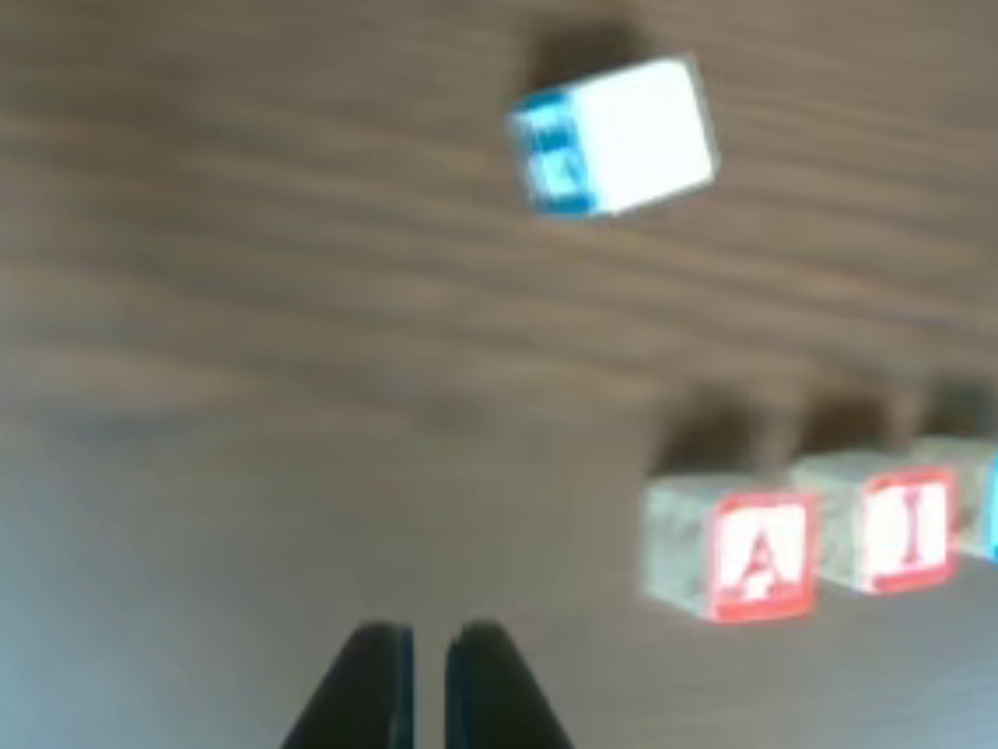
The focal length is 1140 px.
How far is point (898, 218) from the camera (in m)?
0.334
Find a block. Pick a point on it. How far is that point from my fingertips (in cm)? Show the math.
Where the fingertips would meet: pixel (409, 681), depth ≈ 9.5 cm
Block: pixel (611, 134), depth ≈ 26.0 cm
Ahead = object depth − fingertip depth = 26.0 − 9.5 = 16.5 cm
Right of the fingertips ≈ 4.4 cm
Down from the fingertips ≈ -6.7 cm
Distance = √(ahead² + right² + down²) = √(16.5² + 4.4² + (-6.7)²) = 18.3 cm
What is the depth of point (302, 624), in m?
0.265
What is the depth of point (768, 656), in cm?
31.8
